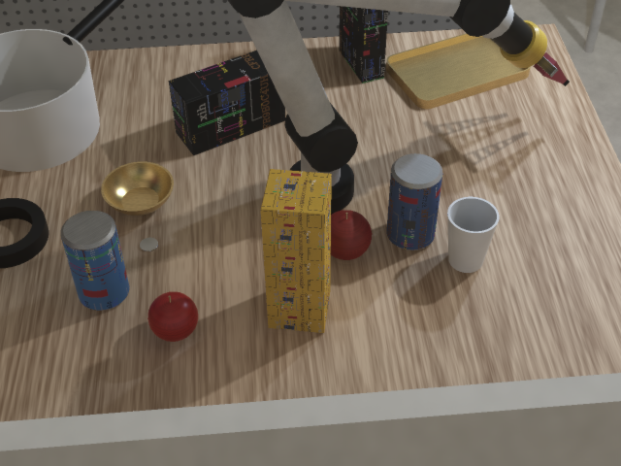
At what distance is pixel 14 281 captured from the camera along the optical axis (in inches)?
48.79

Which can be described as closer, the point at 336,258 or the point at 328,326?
the point at 328,326

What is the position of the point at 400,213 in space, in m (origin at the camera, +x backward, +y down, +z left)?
(-1.224, -0.026, -0.117)

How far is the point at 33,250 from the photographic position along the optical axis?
49.68 inches

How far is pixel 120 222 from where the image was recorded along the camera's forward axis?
131.2 cm

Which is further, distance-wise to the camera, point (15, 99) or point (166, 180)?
point (15, 99)

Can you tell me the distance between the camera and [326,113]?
121.4 cm

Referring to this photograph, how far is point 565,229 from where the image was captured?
1296mm

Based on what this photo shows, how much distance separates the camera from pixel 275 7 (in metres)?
1.048

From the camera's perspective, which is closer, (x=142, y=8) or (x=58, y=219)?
(x=58, y=219)

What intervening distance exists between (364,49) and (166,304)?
0.568 m

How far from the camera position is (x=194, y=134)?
1380 millimetres

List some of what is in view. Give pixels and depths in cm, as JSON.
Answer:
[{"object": "box", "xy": [224, 103], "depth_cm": 137.2}, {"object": "tray", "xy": [452, 70], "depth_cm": 154.3}]

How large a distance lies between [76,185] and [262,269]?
0.321 metres

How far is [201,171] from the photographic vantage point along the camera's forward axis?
138.4 cm

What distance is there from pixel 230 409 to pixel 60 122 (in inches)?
34.85

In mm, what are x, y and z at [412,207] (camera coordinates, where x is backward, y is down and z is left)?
(-1207, -33, -131)

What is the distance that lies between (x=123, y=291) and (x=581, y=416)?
2.449 ft
